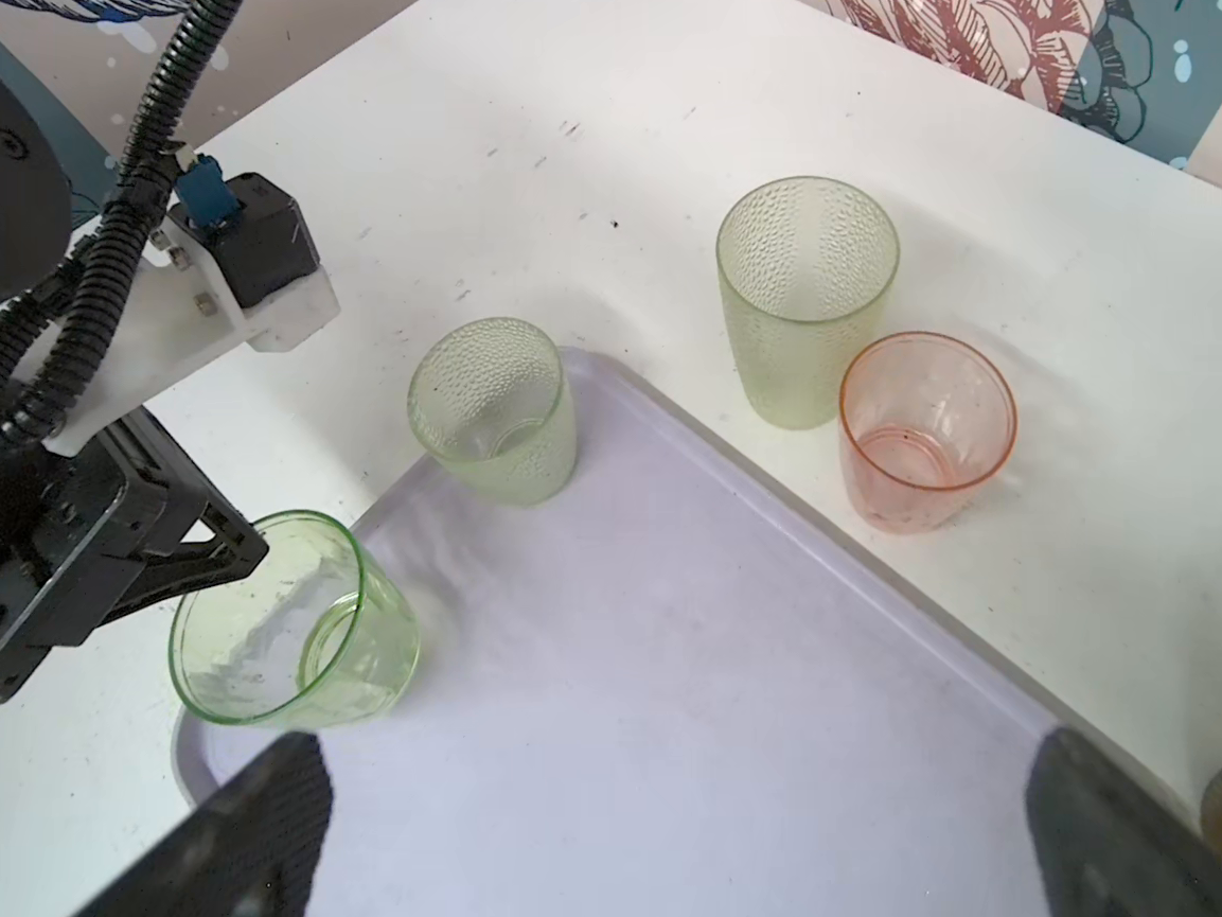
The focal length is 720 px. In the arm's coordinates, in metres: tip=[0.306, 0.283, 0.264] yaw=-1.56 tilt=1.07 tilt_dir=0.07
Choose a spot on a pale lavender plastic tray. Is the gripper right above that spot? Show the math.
Pale lavender plastic tray: pixel (686, 783)
Spot straight below the gripper: (733, 843)
Error right in the picture ≈ -0.020 m
Error up in the picture ≈ 0.021 m
Picture right, in the arm's axes = (cos(yaw), sin(yaw)) = (cos(-1.56), sin(-1.56)) = (0.011, -1.000)
Picture up, in the arm's axes = (-sin(yaw), cos(yaw)) = (1.000, 0.011)
Move = error right · picture right + error up · picture up = -0.020 · (0.011, -1.000) + 0.021 · (1.000, 0.011) = (0.021, 0.020) m
New position = tip + move = (0.306, 0.283) + (0.021, 0.020) = (0.327, 0.303) m
Length of the move = √(0.021² + 0.020²) = 0.029 m
Lined up (within 0.02 m)? 0.029 ≥ 0.02, so no
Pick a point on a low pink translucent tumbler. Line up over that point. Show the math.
Low pink translucent tumbler: pixel (954, 453)
Spot straight below the gripper: (733, 843)
Error right in the picture ≈ 0.120 m
Error up in the picture ≈ 0.154 m
Picture right, in the arm's axes = (cos(yaw), sin(yaw)) = (cos(-1.56), sin(-1.56)) = (0.011, -1.000)
Picture up, in the arm's axes = (-sin(yaw), cos(yaw)) = (1.000, 0.011)
Move = error right · picture right + error up · picture up = 0.120 · (0.011, -1.000) + 0.154 · (1.000, 0.011) = (0.155, -0.118) m
New position = tip + move = (0.306, 0.283) + (0.155, -0.118) = (0.461, 0.165) m
Length of the move = √(0.155² + (-0.118)²) = 0.195 m
Lined up before the move (within 0.02 m)? 0.195 ≥ 0.02, so no
